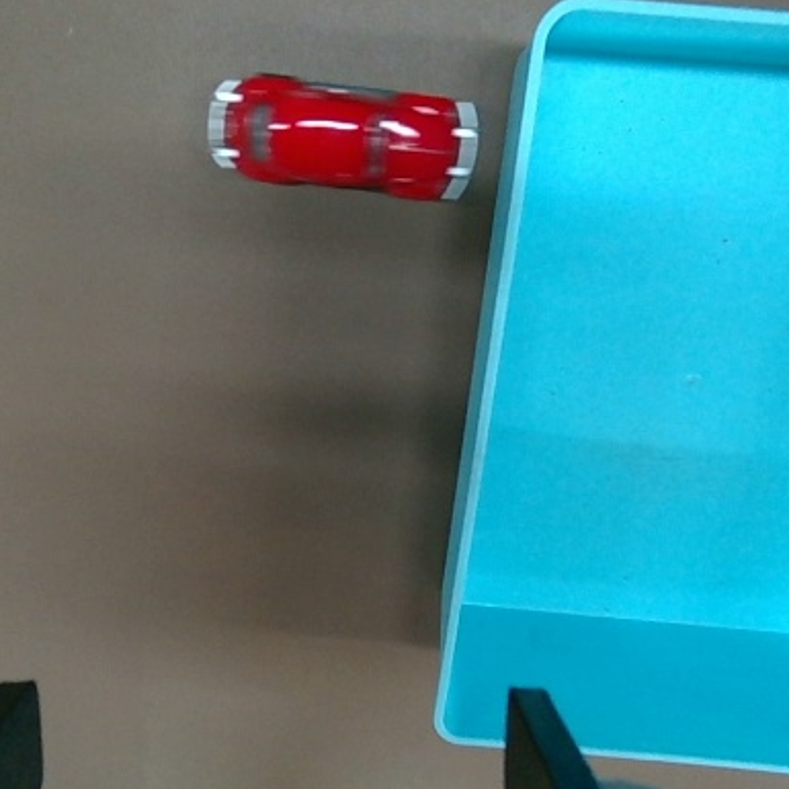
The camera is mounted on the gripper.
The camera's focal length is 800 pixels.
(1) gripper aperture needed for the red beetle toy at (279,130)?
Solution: About 4.0 cm
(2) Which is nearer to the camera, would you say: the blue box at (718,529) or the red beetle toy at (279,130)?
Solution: The red beetle toy
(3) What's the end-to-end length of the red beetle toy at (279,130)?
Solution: About 11.4 cm
